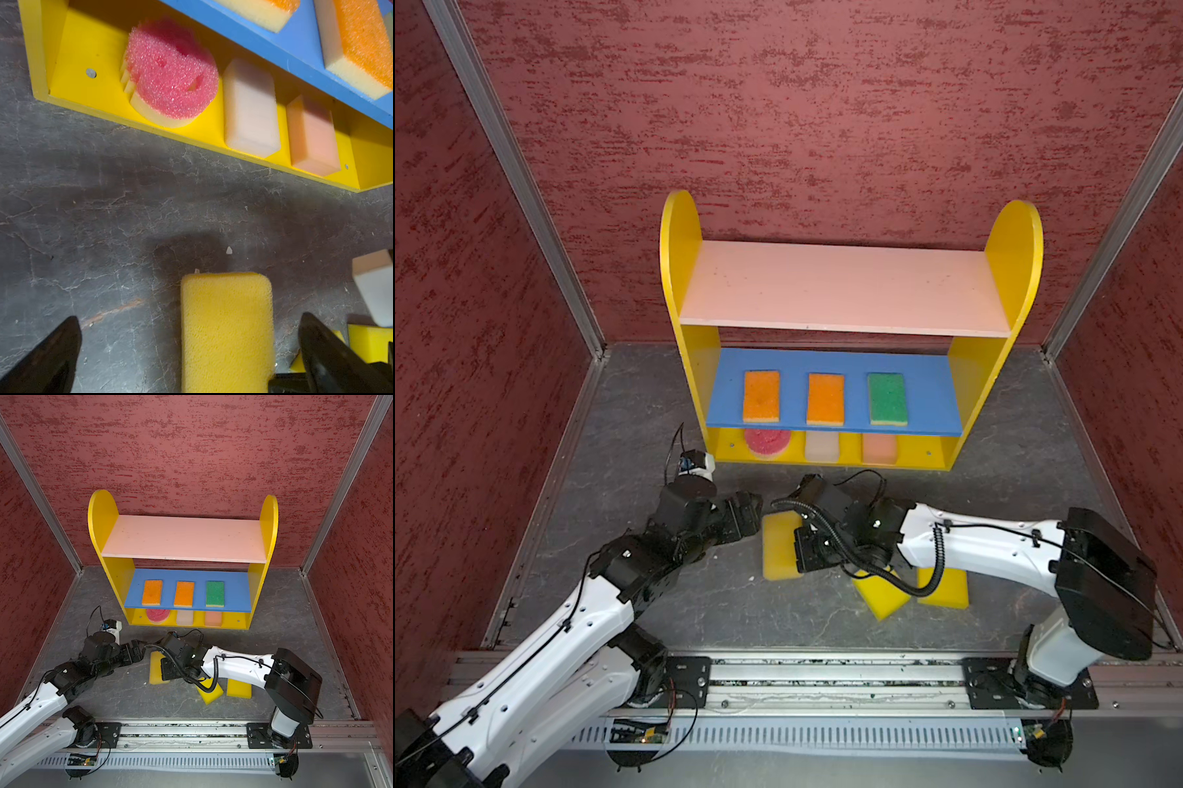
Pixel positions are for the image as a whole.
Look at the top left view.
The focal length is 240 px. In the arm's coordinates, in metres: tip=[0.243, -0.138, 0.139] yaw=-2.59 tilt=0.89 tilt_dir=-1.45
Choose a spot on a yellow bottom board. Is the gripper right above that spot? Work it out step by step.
Yellow bottom board: at (82, 58)
Spot straight below the gripper: (116, 301)
Gap right in the image ≈ -0.057 m
Gap up in the image ≈ 0.212 m
Image right, in the arm's axes = (cos(yaw), sin(yaw)) = (cos(-2.59), sin(-2.59)) = (-0.852, -0.524)
Image up, in the arm's axes = (-sin(yaw), cos(yaw)) = (0.524, -0.852)
Move = gap right · image right + gap up · image up = -0.057 · (-0.852, -0.524) + 0.212 · (0.524, -0.852) = (0.160, -0.151) m
New position = tip + move = (0.243, -0.138) + (0.160, -0.151) = (0.403, -0.289) m
Length of the move = √(0.160² + (-0.151)²) = 0.220 m
Lined up (within 0.02 m)? 0.220 ≥ 0.02, so no
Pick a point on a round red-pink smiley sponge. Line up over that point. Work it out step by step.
Round red-pink smiley sponge: at (171, 69)
Spot straight below the gripper: (116, 301)
Gap right in the image ≈ 0.023 m
Gap up in the image ≈ 0.203 m
Image right, in the arm's axes = (cos(yaw), sin(yaw)) = (cos(-2.59), sin(-2.59)) = (-0.852, -0.524)
Image up, in the arm's axes = (-sin(yaw), cos(yaw)) = (0.524, -0.852)
Move = gap right · image right + gap up · image up = 0.023 · (-0.852, -0.524) + 0.203 · (0.524, -0.852) = (0.087, -0.185) m
New position = tip + move = (0.243, -0.138) + (0.087, -0.185) = (0.330, -0.323) m
Length of the move = √(0.087² + (-0.185)²) = 0.204 m
Lined up already (within 0.02 m)? 0.204 ≥ 0.02, so no
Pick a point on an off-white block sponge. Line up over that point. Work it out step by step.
Off-white block sponge: at (251, 109)
Spot straight below the gripper: (116, 301)
Gap right in the image ≈ 0.137 m
Gap up in the image ≈ 0.205 m
Image right, in the arm's axes = (cos(yaw), sin(yaw)) = (cos(-2.59), sin(-2.59)) = (-0.852, -0.524)
Image up, in the arm's axes = (-sin(yaw), cos(yaw)) = (0.524, -0.852)
Move = gap right · image right + gap up · image up = 0.137 · (-0.852, -0.524) + 0.205 · (0.524, -0.852) = (-0.009, -0.246) m
New position = tip + move = (0.243, -0.138) + (-0.009, -0.246) = (0.234, -0.384) m
Length of the move = √((-0.009)² + (-0.246)²) = 0.246 m
Lined up already (within 0.02 m)? 0.246 ≥ 0.02, so no
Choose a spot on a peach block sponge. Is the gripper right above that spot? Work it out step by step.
Peach block sponge: at (313, 138)
Spot straight below the gripper: (116, 301)
Gap right in the image ≈ 0.247 m
Gap up in the image ≈ 0.194 m
Image right, in the arm's axes = (cos(yaw), sin(yaw)) = (cos(-2.59), sin(-2.59)) = (-0.852, -0.524)
Image up, in the arm's axes = (-sin(yaw), cos(yaw)) = (0.524, -0.852)
Move = gap right · image right + gap up · image up = 0.247 · (-0.852, -0.524) + 0.194 · (0.524, -0.852) = (-0.109, -0.295) m
New position = tip + move = (0.243, -0.138) + (-0.109, -0.295) = (0.134, -0.433) m
Length of the move = √((-0.109)² + (-0.295)²) = 0.314 m
Lined up (within 0.02 m)? 0.314 ≥ 0.02, so no
